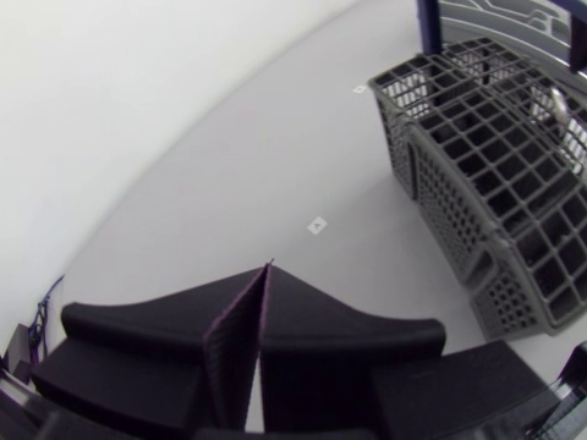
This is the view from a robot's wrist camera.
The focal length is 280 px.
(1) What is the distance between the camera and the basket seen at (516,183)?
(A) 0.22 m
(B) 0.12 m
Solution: B
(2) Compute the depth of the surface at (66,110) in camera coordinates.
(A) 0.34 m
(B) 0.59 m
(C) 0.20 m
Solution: A
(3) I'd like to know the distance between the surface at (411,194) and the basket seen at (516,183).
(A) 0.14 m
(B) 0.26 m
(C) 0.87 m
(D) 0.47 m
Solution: A
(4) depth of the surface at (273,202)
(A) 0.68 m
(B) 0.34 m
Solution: B
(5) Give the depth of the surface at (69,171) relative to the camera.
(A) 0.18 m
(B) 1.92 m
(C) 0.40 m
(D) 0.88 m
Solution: C
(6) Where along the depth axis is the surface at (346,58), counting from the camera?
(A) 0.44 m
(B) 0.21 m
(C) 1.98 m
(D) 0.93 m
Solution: A
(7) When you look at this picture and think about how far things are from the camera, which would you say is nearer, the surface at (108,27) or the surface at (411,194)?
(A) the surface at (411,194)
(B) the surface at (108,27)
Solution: A
